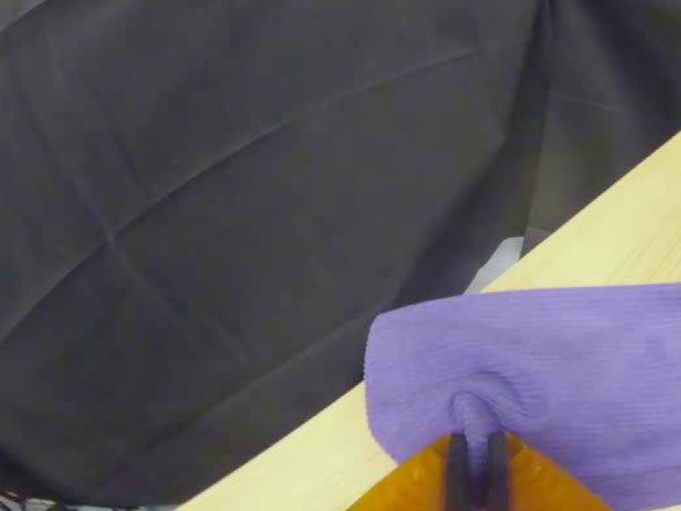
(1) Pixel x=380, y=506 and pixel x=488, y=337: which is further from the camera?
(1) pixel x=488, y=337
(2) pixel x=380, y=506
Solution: 1
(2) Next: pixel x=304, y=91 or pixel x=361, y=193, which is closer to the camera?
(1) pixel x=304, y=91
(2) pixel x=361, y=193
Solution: 1
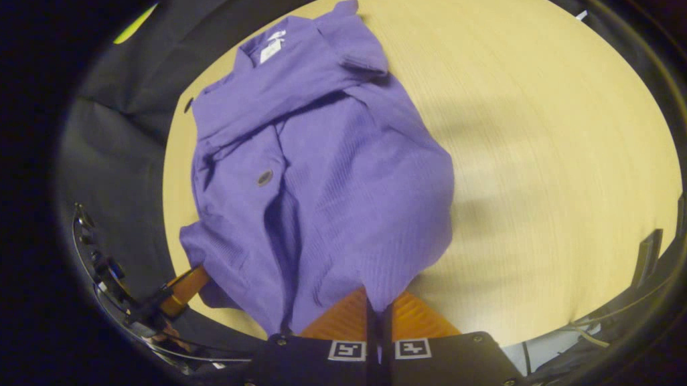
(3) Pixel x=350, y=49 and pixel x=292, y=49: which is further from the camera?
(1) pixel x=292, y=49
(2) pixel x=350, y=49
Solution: 1
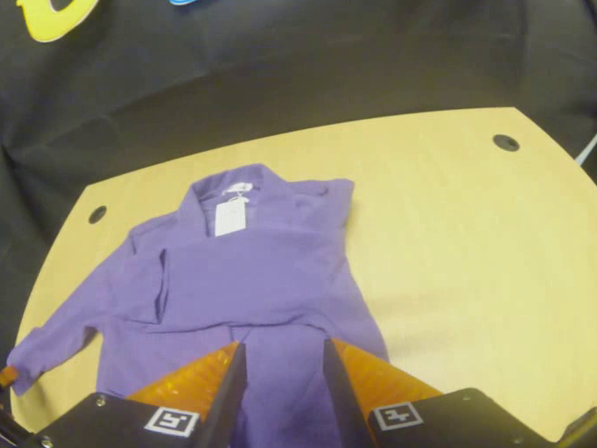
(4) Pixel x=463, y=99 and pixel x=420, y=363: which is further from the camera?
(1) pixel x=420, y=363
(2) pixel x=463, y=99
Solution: 2
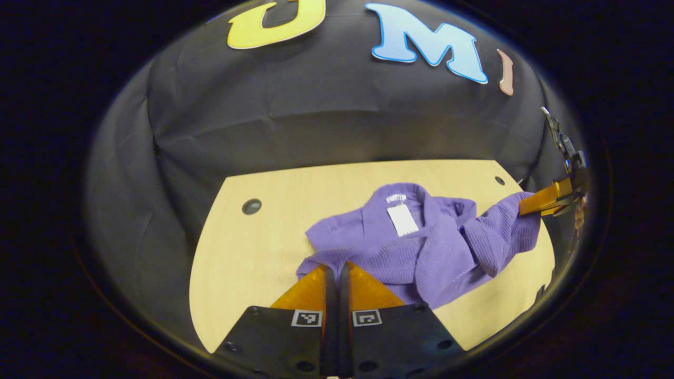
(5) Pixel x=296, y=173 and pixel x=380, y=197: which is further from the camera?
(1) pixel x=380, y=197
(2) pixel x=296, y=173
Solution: 2
